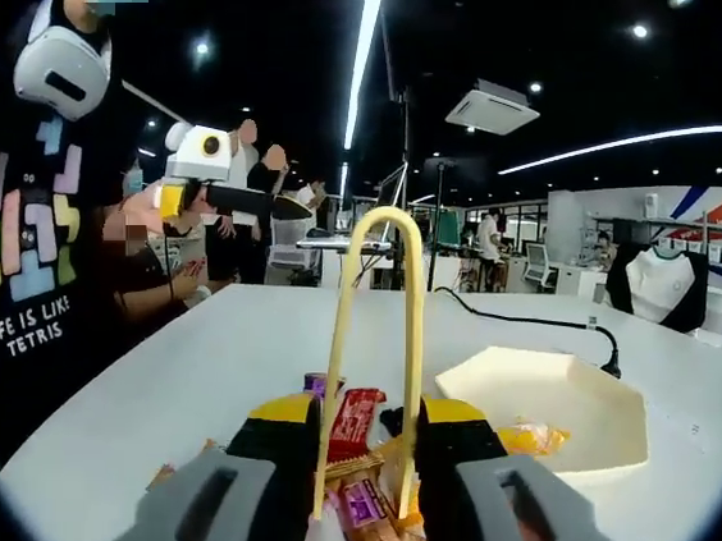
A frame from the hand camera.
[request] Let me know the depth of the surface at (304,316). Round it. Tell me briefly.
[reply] 45cm.
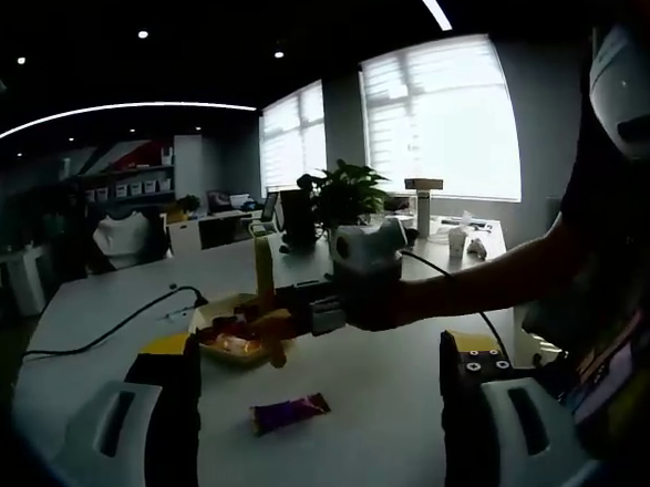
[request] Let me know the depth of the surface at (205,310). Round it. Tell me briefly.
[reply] 41cm.
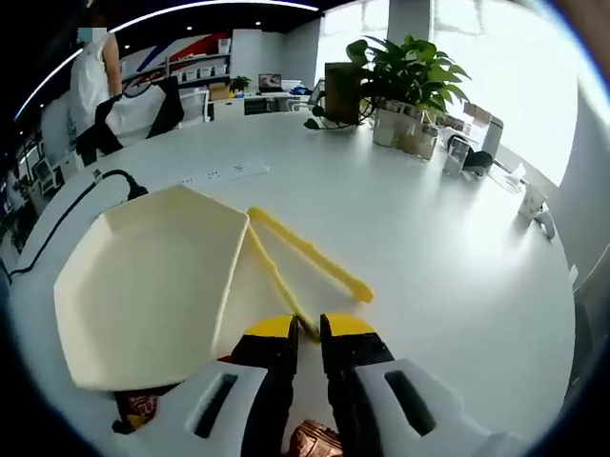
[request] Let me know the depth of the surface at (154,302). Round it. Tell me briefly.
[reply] 11cm.
